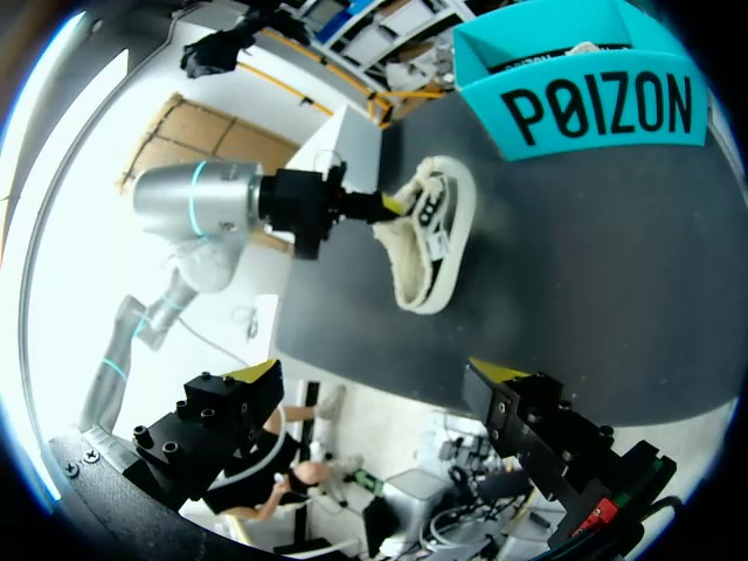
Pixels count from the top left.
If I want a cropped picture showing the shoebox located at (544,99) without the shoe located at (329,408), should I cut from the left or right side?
left
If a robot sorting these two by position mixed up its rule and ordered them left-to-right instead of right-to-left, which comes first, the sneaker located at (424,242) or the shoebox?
the sneaker
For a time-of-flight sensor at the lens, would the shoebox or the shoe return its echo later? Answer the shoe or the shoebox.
the shoe
